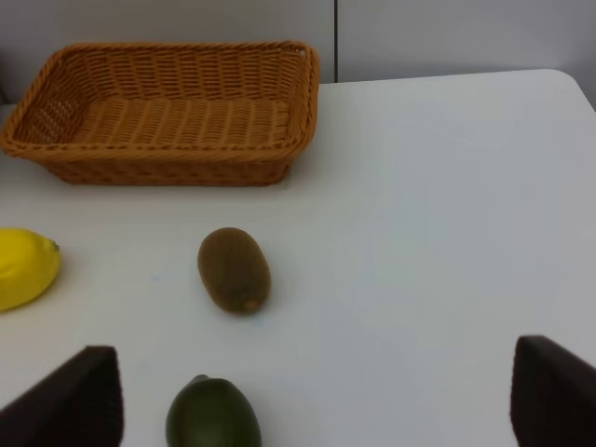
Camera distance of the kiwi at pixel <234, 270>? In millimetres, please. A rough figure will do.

Roughly 421 mm

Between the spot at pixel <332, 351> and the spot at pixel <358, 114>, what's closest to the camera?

The spot at pixel <332, 351>

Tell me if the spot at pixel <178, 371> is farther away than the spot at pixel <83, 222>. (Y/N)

N

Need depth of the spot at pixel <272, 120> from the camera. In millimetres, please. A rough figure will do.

Roughly 622 mm

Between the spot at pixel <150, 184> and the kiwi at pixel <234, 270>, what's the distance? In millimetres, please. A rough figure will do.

Roughly 174 mm

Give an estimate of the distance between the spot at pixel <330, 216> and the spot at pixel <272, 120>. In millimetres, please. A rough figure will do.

Roughly 161 mm

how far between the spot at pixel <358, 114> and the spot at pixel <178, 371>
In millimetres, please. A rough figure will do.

Roughly 341 mm

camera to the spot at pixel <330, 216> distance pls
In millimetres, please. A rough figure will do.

Roughly 517 mm

